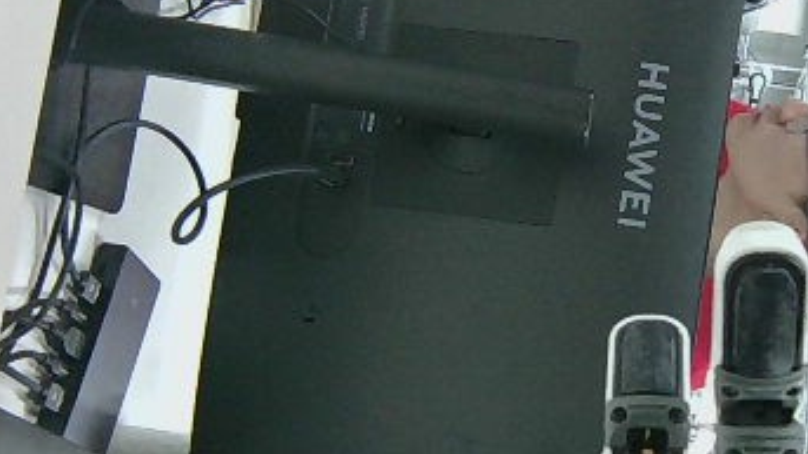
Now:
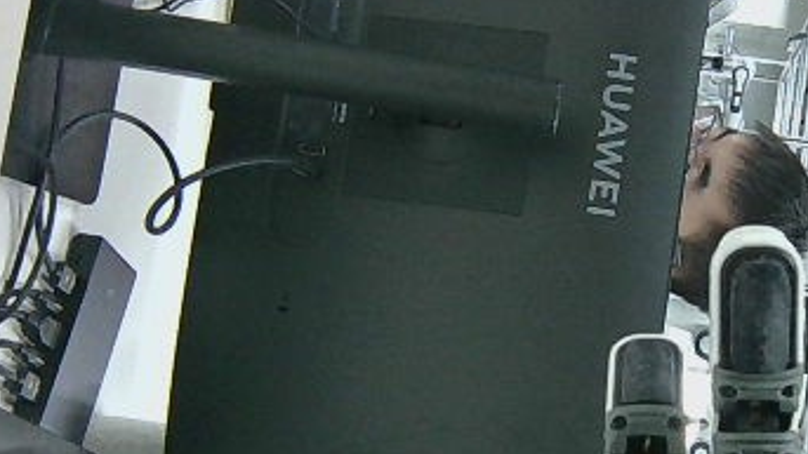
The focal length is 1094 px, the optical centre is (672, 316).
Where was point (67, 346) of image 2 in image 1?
[91, 357]
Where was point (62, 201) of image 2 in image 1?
[87, 210]
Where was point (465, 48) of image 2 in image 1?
[494, 56]
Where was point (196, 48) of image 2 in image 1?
[221, 56]
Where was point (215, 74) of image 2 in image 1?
[241, 82]
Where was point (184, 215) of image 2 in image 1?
[210, 225]
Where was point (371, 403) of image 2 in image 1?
[397, 416]
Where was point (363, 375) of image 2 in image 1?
[390, 387]
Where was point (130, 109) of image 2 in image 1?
[156, 118]
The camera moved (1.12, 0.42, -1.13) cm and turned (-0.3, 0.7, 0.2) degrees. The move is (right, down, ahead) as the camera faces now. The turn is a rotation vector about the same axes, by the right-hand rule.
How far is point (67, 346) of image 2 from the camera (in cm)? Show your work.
Match in image 1: (91, 357)
Lens distortion: small
With the camera's turn undone = (91, 357) rotated by (0.3, -0.7, -0.2) degrees = (74, 354)
Parallax in y = 354 - 346 = 8 px, too small to triangulate
Depth ~ 73.3 cm
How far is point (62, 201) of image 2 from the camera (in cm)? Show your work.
Match in image 1: (87, 210)
Lens distortion: small
With the camera's turn undone = (87, 210) rotated by (0.3, -0.7, -0.2) degrees = (69, 206)
Parallax in x = 69 - 62 = 7 px, too small to triangulate
Depth ~ 73.7 cm
